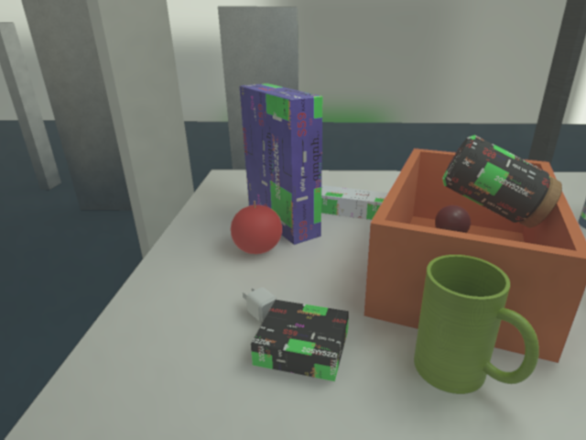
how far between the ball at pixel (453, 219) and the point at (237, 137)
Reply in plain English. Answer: The ball at pixel (453, 219) and the point at (237, 137) sit about 2.121 m from each other.
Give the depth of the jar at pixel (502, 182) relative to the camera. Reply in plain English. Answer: From where the picture was taken, the jar at pixel (502, 182) is about 0.443 m away.
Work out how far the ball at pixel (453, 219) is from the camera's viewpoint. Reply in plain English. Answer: The ball at pixel (453, 219) sits 0.569 m from the camera.
